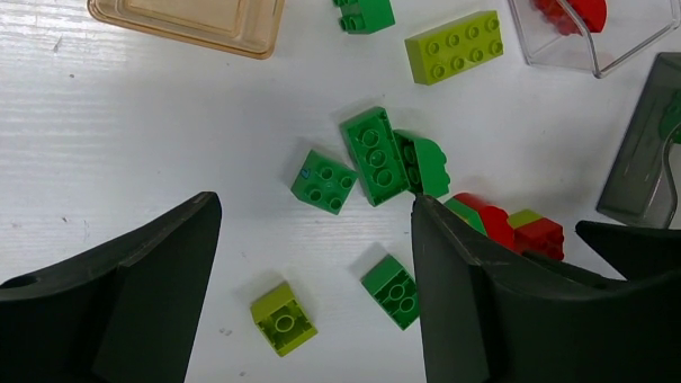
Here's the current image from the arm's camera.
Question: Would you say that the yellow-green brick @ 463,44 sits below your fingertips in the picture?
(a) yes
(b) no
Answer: b

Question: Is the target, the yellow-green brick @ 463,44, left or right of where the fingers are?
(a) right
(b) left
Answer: a

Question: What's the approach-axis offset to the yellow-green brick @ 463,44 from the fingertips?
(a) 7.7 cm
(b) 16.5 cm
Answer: b

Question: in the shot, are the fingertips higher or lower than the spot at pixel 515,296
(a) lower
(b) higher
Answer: b

